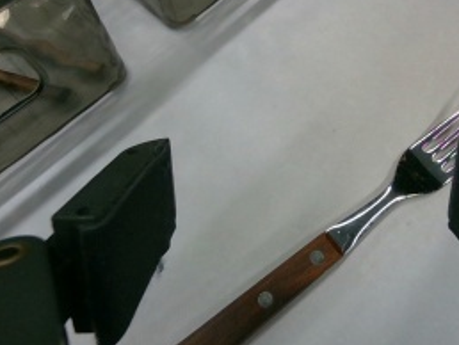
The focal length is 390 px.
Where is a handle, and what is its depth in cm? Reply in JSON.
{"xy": [242, 317], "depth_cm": 15.5}
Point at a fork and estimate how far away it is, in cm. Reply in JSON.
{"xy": [426, 166], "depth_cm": 18.7}
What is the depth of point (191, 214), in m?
0.175
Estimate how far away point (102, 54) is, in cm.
17.6
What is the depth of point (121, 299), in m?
0.072
